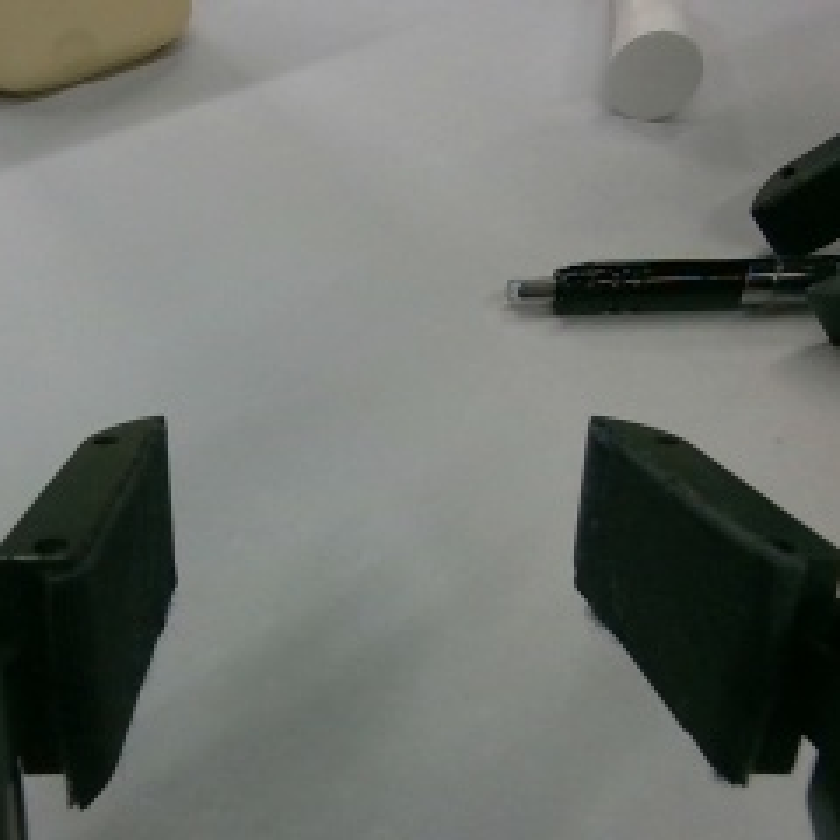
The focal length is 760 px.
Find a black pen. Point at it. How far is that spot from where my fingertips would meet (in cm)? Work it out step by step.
Where the fingertips would meet: at (379, 470), depth ~ 11.4 cm
Black pen: at (645, 285), depth ~ 17.9 cm
Forward = object depth - fingertip depth = 17.9 - 11.4 = 6.5 cm
Right of the fingertips ~ 6.9 cm
Down from the fingertips ~ -4.0 cm
Straight-line distance = sqrt(forward**2 + right**2 + down**2) = sqrt(6.5**2 + 6.9**2 + (-4.0)**2) = 10.3 cm
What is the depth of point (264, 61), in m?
0.260
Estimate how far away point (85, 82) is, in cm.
25.0
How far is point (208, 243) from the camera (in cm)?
20.0
